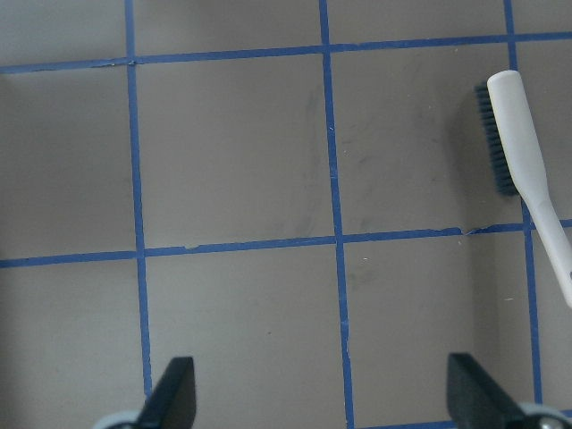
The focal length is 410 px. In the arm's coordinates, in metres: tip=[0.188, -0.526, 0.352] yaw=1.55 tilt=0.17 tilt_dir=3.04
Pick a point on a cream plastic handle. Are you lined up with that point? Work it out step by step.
Cream plastic handle: at (513, 118)
Spot straight below the gripper: (295, 283)
Gap right in the image ~ 0.248 m
Gap up in the image ~ 0.187 m
Image right, in the arm's axes = (cos(yaw), sin(yaw)) = (cos(1.55), sin(1.55)) = (0.021, 1.000)
Image up, in the arm's axes = (-sin(yaw), cos(yaw)) = (-1.000, 0.021)
Move = gap right * image right + gap up * image up = 0.248 * (0.021, 1.000) + 0.187 * (-1.000, 0.021) = (-0.182, 0.252) m
Target = tip + move = (0.188, -0.526) + (-0.182, 0.252) = (0.006, -0.274) m
Length of the move = sqrt((-0.182)**2 + 0.252**2) = 0.311 m
Lined up (within 0.02 m)? 0.311 >= 0.02, so no
